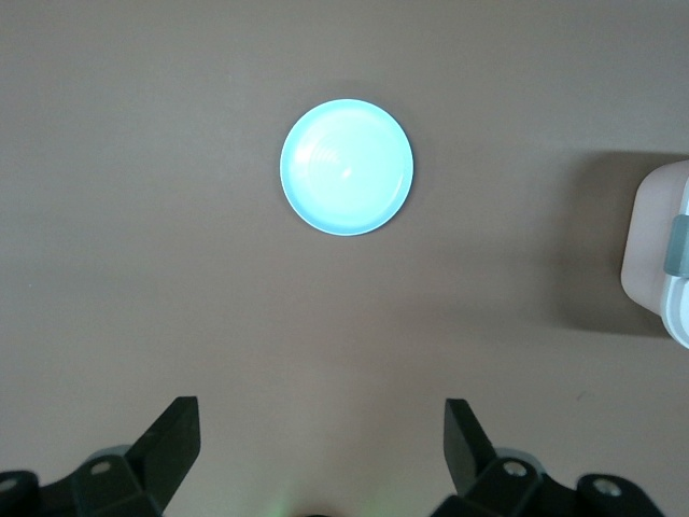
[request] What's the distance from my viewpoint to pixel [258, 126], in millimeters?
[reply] About 597 mm
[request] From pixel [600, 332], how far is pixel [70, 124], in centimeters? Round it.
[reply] About 84 cm
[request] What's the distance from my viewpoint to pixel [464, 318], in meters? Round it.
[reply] About 0.62 m
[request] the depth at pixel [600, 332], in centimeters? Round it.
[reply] About 61 cm
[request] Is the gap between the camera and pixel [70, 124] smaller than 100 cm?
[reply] Yes
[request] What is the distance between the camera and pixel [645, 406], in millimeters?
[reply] About 626 mm
